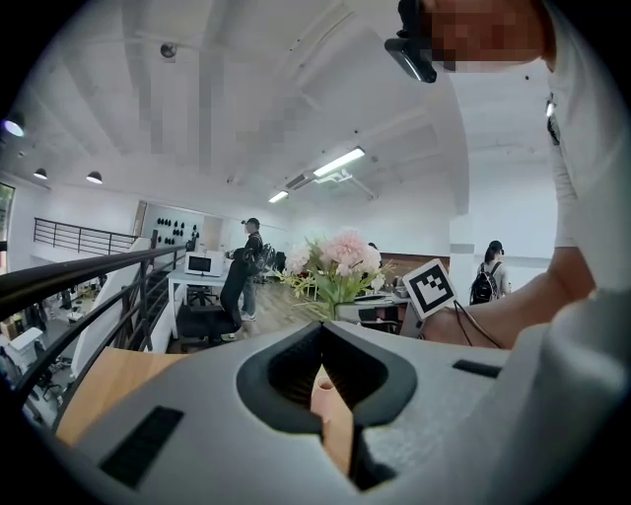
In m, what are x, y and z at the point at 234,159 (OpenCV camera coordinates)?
(-2.210, -2.430, 3.299)

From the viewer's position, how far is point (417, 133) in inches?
69.01

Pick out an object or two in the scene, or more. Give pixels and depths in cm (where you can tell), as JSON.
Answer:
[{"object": "flowers", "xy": [335, 261], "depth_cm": 24.0}, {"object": "vase", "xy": [322, 388]}, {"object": "black railing", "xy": [88, 269]}]

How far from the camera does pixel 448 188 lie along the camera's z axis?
220.7 centimetres

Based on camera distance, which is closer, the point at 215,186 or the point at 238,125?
the point at 238,125

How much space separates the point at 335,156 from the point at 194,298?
13.400 ft

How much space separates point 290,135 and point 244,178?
2672mm

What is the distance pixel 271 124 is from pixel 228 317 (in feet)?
10.196

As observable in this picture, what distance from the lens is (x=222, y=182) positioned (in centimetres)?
461.8

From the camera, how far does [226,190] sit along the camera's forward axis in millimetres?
4753

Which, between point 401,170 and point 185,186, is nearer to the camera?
point 401,170

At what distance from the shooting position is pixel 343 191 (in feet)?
13.435

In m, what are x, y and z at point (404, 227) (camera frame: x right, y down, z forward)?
(1.854, -0.490, 2.876)

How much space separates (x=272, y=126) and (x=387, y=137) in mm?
2079

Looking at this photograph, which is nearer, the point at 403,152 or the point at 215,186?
the point at 403,152

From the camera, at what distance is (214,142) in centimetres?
262.2

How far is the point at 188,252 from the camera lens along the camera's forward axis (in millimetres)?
1406

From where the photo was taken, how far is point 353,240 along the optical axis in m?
0.224
